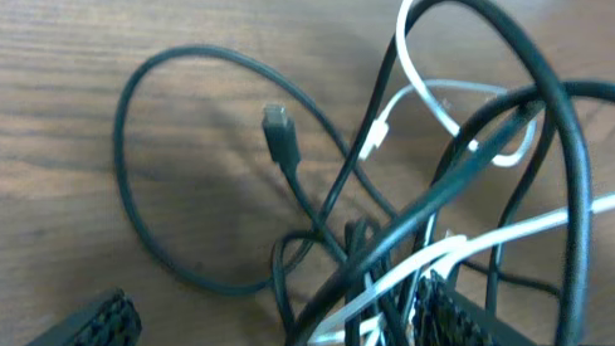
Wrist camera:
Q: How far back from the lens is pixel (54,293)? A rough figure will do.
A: 16cm
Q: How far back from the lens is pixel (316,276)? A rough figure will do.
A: 21cm
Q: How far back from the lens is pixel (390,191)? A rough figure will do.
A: 25cm
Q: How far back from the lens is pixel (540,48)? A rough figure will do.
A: 43cm
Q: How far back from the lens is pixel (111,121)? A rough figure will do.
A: 20cm
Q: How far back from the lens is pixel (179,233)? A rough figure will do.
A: 19cm
